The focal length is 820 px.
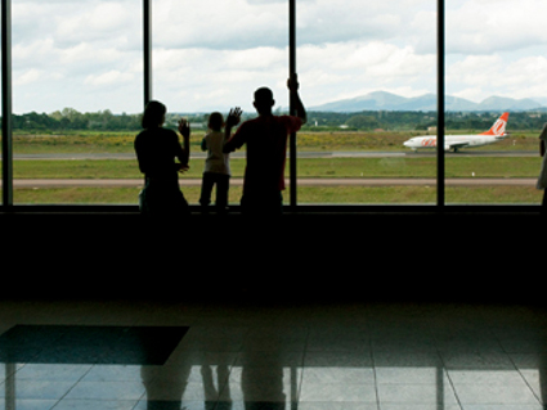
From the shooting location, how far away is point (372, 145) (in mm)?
6516

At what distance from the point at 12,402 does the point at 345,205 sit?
10.3 ft

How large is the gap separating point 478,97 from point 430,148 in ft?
1.90

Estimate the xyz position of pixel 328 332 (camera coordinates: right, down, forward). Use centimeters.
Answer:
(32, 74, 478)

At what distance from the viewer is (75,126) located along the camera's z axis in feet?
20.0

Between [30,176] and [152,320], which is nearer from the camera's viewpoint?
[152,320]

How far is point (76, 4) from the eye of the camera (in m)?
5.95

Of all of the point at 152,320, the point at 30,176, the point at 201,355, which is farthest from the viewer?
the point at 30,176

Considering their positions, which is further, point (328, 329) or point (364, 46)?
point (364, 46)

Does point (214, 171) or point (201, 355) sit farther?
point (214, 171)

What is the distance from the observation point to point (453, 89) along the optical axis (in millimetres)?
5841

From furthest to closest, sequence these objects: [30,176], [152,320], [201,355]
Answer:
[30,176] → [152,320] → [201,355]

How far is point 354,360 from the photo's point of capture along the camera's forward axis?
164 inches

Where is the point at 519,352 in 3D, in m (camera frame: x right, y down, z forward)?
(1.29, 0.77, 4.33)

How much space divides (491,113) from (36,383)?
12.0 ft

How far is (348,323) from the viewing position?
16.4 feet

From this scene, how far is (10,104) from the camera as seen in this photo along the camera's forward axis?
6.10 metres

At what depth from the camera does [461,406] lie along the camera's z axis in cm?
345

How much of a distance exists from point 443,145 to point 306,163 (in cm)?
99

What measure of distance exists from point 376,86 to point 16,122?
2.72 m

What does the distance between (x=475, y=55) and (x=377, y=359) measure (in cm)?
263

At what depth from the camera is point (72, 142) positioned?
6277mm

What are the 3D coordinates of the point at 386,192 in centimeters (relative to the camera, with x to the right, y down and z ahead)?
(400, -46, 2890)
